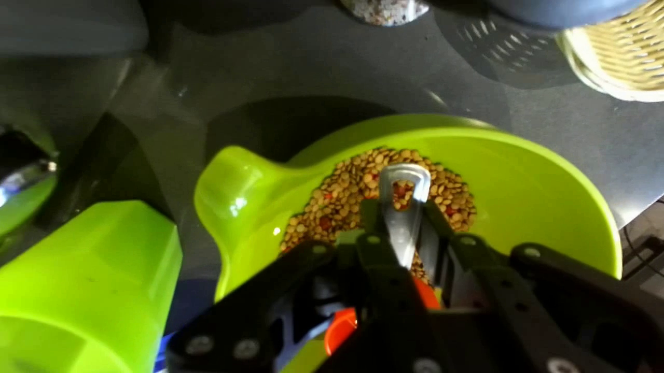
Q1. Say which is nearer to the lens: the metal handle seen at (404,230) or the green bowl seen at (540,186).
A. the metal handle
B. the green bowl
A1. A

